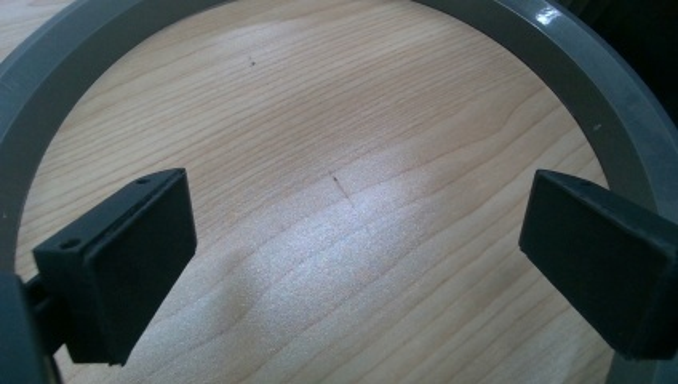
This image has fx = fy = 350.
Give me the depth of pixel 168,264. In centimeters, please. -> Roughly 7.9 cm.
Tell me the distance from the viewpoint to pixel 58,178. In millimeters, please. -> Roughly 133 mm.
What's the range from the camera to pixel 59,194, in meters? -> Roughly 0.130 m.
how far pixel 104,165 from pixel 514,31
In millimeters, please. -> Roughly 189 mm.
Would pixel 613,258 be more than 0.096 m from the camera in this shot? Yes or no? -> No.
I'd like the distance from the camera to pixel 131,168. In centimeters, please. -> Roughly 13.6 cm.
